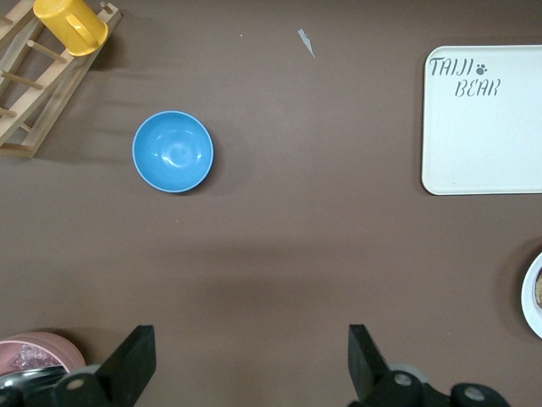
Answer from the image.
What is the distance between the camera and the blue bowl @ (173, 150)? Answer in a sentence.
The picture puts the blue bowl @ (173, 150) at a depth of 0.579 m.

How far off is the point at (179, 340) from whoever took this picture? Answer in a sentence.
The range from the camera to the point at (179, 340) is 0.632 m.

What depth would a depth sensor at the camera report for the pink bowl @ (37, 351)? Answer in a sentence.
Relative to the camera, the pink bowl @ (37, 351) sits at a depth of 0.603 m.

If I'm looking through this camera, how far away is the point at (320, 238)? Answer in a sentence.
In this image, the depth of the point at (320, 238) is roughly 0.617 m.

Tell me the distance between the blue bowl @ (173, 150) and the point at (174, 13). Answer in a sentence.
The actual distance between the blue bowl @ (173, 150) and the point at (174, 13) is close to 0.237 m.

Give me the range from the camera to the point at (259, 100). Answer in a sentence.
The point at (259, 100) is at a depth of 0.587 m.

